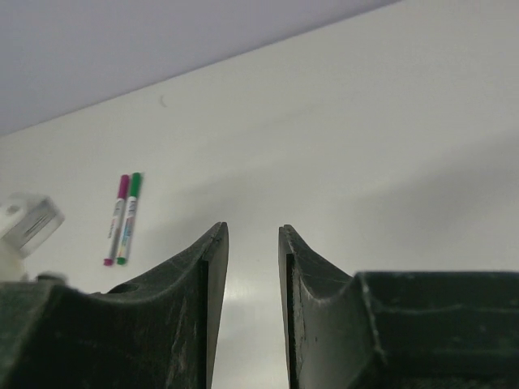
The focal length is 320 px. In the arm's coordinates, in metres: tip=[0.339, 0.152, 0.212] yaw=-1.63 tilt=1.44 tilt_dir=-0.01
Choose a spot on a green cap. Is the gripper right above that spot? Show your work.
Green cap: pixel (135, 177)
Where the gripper would land: (331, 310)
Offset right in the picture ≈ -0.271 m
Offset up in the picture ≈ 0.206 m
Picture right, in the arm's axes = (cos(yaw), sin(yaw)) = (cos(-1.63), sin(-1.63)) = (-0.059, -0.998)
Picture up, in the arm's axes = (-sin(yaw), cos(yaw)) = (0.998, -0.059)
Move = offset right * picture right + offset up * picture up = -0.271 * (-0.059, -0.998) + 0.206 * (0.998, -0.059) = (0.222, 0.258) m
New position = tip + move = (0.339, 0.152) + (0.222, 0.258) = (0.561, 0.410) m
Distance to move = sqrt(0.222^2 + 0.258^2) = 0.340 m
Lined up (within 0.02 m)? 0.340 >= 0.02, so no
